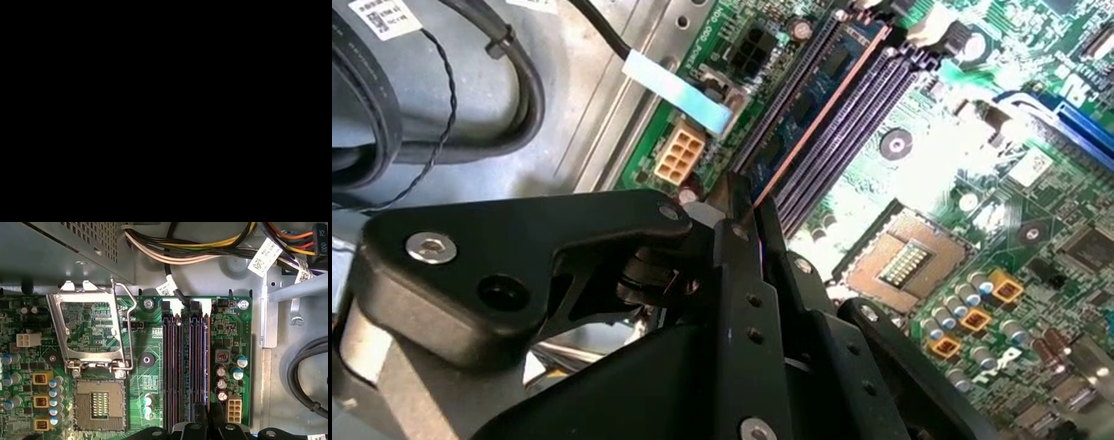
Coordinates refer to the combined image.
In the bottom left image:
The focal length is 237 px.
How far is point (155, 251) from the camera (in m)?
0.171
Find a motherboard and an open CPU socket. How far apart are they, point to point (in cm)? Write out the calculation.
Motherboard: at (150, 371), depth ≈ 18.5 cm
Open CPU socket: at (98, 402), depth ≈ 18.7 cm
Difference in the image plane ≈ 4.9 cm
Depth difference = 18.7 - 18.5 = 0.2 cm
Straight-line distance = sqrt(difference in the image plane^2 + depth difference^2) = sqrt(4.9^2 + 0.2^2) = 4.9 cm
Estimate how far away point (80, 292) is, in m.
0.156
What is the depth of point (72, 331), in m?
0.183
